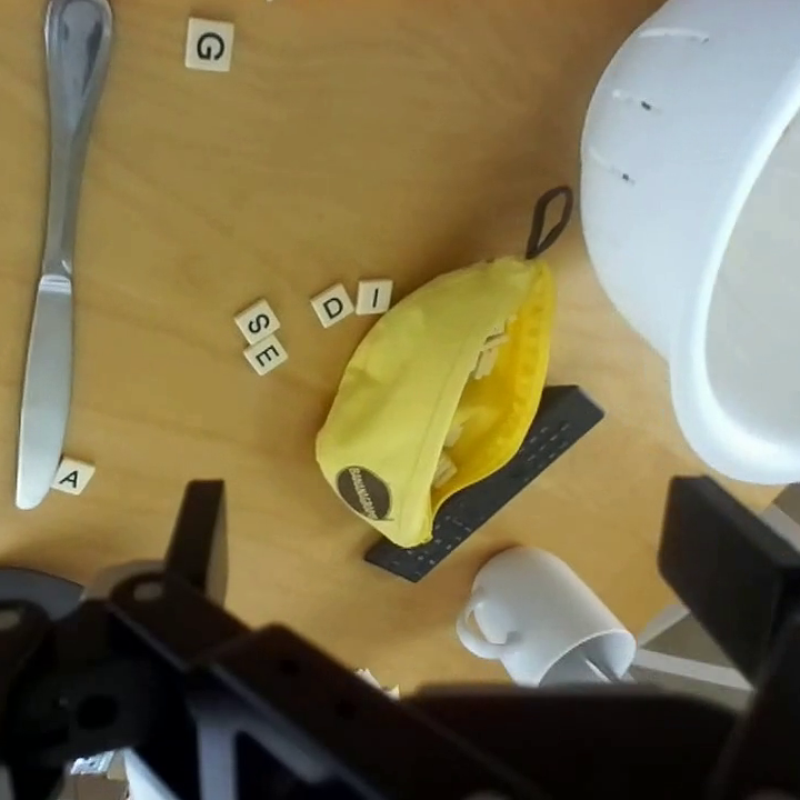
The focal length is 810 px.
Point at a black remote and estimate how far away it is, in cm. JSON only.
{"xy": [563, 416], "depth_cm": 51.9}
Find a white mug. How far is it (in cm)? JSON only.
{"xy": [547, 612], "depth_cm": 55.6}
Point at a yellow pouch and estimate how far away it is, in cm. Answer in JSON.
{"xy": [413, 379], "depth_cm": 42.8}
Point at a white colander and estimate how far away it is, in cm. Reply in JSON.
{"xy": [647, 200], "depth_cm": 32.5}
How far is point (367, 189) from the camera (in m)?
0.399
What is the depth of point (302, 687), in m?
0.093
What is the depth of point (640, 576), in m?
0.698
